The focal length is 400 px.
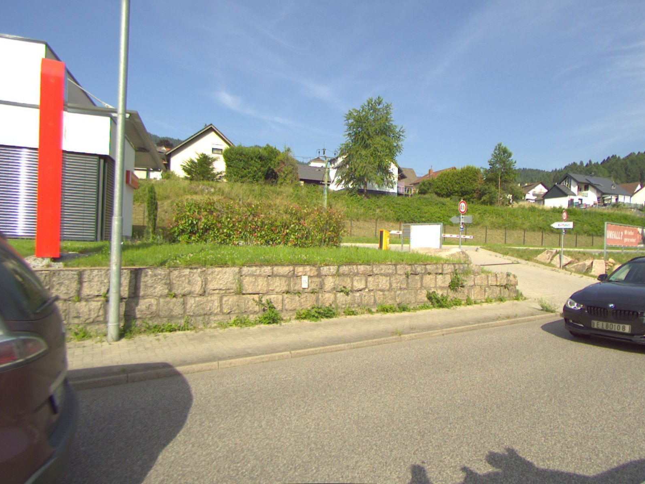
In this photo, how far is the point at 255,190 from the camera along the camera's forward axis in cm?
4831

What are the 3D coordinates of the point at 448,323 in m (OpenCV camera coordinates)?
(2.31, 1.44, 7.21)

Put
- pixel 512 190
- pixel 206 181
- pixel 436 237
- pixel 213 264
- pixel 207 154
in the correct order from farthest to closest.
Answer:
pixel 512 190
pixel 207 154
pixel 206 181
pixel 436 237
pixel 213 264

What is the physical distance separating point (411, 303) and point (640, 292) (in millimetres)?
4035

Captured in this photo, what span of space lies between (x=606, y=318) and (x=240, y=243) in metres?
7.48

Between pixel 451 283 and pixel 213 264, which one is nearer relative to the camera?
pixel 213 264

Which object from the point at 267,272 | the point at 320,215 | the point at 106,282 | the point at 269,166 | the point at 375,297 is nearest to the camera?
the point at 106,282

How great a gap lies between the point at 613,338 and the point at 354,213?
4389 centimetres

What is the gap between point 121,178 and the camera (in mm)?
12756

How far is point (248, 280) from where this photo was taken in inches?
274

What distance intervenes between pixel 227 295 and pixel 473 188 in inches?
2817

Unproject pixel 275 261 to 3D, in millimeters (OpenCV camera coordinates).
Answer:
(-913, 364, 7762)

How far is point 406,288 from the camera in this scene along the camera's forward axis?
873 cm

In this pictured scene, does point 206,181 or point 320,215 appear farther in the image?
point 206,181

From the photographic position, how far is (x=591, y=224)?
209 ft

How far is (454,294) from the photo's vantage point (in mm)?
9547

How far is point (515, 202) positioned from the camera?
6697cm

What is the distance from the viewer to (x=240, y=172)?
5100 cm

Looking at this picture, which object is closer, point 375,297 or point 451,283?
point 375,297

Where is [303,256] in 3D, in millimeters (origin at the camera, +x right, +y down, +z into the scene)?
(-397, 286, 8280)

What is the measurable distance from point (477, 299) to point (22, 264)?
31.4ft

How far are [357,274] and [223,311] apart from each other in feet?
9.24

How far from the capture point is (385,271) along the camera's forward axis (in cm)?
850
